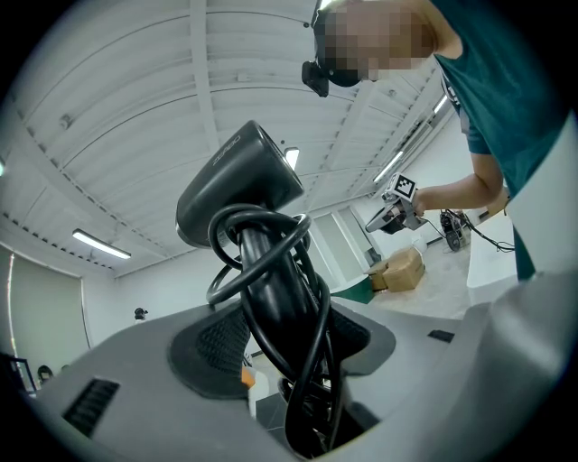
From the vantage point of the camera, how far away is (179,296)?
2.542 metres

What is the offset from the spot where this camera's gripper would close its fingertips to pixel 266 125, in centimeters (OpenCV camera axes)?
(-24.8, -133.1, 129.4)

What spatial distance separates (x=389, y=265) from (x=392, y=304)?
994 millimetres

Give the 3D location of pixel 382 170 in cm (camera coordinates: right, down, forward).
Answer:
(271.8, -171.3, 323.1)

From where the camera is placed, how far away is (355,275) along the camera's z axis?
359.5cm

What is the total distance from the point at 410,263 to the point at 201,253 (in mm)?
4737

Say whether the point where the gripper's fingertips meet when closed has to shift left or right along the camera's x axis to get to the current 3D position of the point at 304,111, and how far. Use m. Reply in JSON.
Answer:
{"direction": "right", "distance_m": 0.218}

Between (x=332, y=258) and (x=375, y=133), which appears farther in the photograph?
(x=332, y=258)

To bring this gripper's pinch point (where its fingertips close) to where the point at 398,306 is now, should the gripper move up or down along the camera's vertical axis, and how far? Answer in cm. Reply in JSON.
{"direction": "down", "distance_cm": 131.3}

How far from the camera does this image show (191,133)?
1074 millimetres

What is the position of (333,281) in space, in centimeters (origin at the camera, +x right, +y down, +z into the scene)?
(130.6, 139.6, 356.3)

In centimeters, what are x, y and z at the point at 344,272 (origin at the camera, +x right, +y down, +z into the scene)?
(162.5, 118.2, 358.3)

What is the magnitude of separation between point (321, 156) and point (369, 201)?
348.5cm

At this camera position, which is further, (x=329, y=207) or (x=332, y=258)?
(x=329, y=207)

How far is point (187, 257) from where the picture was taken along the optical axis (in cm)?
294.2

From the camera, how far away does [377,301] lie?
8.118 ft

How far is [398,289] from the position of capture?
2374 millimetres

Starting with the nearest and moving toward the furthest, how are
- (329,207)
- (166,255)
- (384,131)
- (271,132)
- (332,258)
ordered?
(271,132) < (384,131) < (166,255) < (332,258) < (329,207)

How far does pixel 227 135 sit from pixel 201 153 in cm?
37.4

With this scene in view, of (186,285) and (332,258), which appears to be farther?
(332,258)

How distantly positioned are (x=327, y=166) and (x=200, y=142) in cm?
221.2

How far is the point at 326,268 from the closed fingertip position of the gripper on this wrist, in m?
3.880

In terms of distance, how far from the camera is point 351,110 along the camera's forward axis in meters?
1.508

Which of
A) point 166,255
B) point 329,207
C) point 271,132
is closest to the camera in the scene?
point 271,132

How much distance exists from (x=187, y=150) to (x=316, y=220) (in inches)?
143.71

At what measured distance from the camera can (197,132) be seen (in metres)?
1.099

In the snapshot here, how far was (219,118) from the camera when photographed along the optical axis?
109.7 cm
